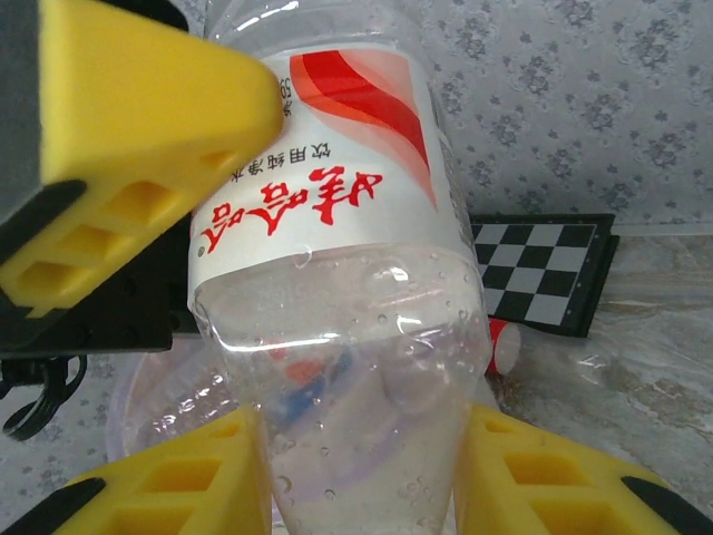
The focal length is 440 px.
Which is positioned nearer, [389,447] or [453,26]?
[389,447]

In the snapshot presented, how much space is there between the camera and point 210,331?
0.251ft

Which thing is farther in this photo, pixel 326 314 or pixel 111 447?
pixel 111 447

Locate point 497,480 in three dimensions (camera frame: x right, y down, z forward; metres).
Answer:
(0.020, 0.031, 0.062)

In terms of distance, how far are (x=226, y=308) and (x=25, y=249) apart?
0.110 feet

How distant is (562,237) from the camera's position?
57.0cm

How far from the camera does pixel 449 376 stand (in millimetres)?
75

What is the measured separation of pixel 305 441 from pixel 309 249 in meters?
0.033

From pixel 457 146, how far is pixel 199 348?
0.471 metres

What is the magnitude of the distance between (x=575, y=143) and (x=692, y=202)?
159mm

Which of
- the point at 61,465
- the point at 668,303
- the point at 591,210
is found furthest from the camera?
the point at 61,465

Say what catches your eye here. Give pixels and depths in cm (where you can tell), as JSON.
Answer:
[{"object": "clear plastic bottle", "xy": [335, 213]}, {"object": "checkered board", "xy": [546, 273], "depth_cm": 54.3}]

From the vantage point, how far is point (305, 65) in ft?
0.277

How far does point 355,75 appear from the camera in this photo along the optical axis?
0.084 metres

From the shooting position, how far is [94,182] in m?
0.065

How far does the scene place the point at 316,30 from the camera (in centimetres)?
8.8

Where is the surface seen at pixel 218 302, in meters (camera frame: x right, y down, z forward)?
(-0.024, 0.006, 0.076)

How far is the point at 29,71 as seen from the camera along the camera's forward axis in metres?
0.064
